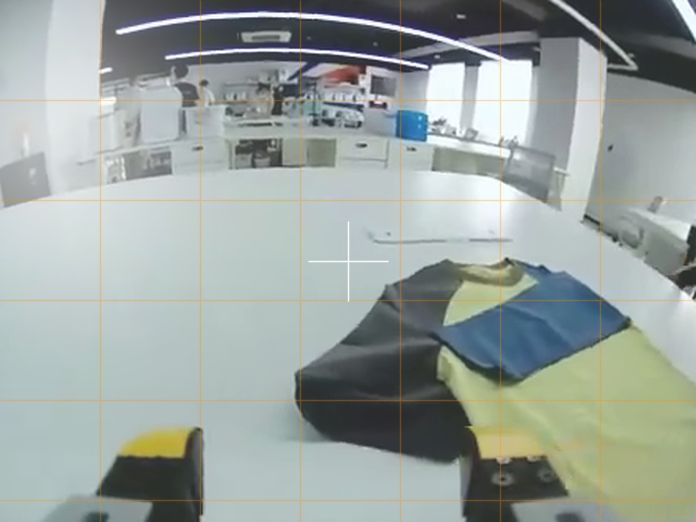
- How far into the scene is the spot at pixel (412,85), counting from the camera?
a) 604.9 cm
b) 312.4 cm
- a
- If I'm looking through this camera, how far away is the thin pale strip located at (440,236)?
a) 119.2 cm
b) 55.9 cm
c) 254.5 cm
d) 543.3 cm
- b
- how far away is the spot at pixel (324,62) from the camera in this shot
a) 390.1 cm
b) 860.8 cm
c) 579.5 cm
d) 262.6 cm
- c
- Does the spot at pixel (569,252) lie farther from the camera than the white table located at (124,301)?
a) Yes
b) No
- a
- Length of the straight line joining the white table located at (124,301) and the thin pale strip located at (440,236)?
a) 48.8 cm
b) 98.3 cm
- a
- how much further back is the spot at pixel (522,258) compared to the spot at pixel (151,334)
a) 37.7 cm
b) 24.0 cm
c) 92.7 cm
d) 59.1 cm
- b
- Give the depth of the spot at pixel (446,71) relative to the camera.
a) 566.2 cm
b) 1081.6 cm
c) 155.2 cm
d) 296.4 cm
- a
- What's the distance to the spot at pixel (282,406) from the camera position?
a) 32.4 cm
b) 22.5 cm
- b
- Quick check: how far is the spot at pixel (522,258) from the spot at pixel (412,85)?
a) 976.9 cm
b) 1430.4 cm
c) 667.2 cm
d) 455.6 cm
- c
